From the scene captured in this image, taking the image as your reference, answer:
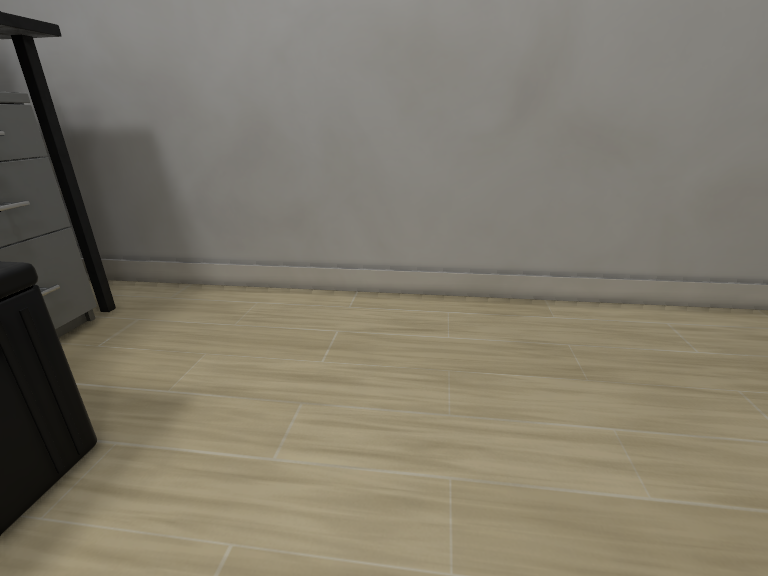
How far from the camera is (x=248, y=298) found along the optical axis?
1.31 m

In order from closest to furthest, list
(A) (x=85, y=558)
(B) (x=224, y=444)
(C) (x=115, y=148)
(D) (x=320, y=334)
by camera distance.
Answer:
(A) (x=85, y=558), (B) (x=224, y=444), (D) (x=320, y=334), (C) (x=115, y=148)

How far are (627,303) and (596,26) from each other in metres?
0.76

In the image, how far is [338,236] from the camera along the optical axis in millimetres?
1290

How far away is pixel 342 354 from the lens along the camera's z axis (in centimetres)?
99.3

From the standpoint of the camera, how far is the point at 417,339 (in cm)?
105.5

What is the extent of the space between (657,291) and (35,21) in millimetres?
1743

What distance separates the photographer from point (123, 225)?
1383mm

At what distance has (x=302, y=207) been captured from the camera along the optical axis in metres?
1.27

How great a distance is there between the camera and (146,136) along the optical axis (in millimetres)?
1248

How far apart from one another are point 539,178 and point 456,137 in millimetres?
262

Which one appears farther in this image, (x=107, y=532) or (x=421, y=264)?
(x=421, y=264)

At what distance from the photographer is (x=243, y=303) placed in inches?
50.08

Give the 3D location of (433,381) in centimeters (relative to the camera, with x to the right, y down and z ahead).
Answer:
(10.9, 20.6, 88.8)

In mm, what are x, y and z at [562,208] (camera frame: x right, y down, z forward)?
(514, -229, 1160)

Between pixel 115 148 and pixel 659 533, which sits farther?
pixel 115 148

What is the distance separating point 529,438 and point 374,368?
1.191 feet

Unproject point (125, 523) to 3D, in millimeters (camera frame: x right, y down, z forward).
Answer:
(-377, 343, 587)

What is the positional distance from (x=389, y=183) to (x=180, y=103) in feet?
2.17

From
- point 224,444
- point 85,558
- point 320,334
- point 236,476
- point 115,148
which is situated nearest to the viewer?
point 85,558

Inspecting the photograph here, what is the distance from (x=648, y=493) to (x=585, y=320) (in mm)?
587

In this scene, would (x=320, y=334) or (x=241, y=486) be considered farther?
(x=320, y=334)

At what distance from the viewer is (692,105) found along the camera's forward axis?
101.9cm
